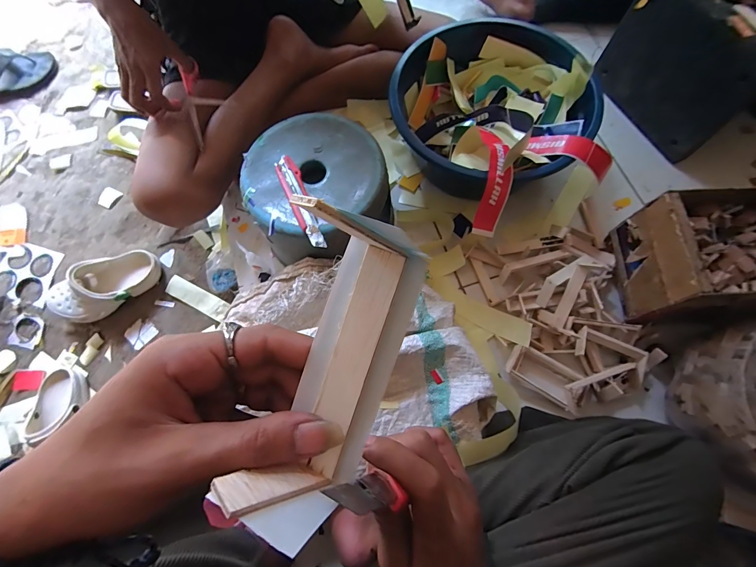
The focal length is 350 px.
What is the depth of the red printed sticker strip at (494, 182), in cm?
56.1
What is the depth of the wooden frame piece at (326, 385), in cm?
14.1
